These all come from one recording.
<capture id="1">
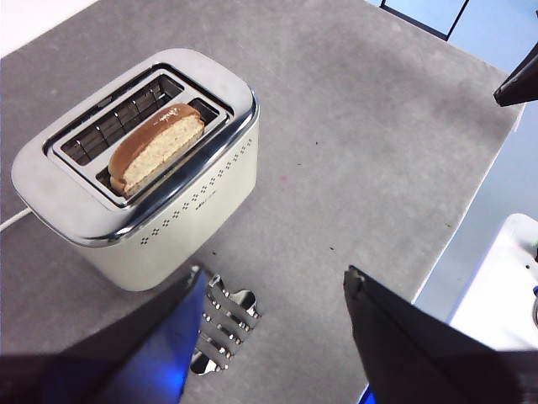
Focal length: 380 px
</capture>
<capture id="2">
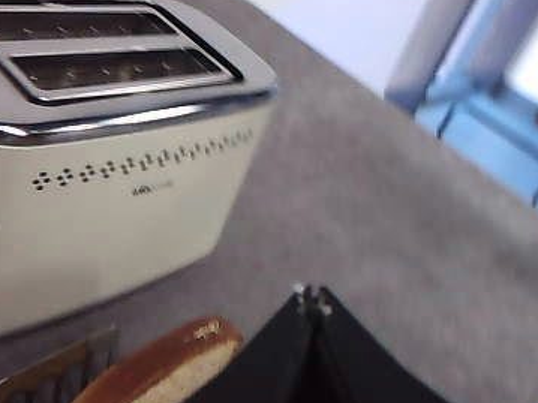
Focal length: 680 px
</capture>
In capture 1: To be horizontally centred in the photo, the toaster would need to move right.
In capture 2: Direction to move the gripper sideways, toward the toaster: left.
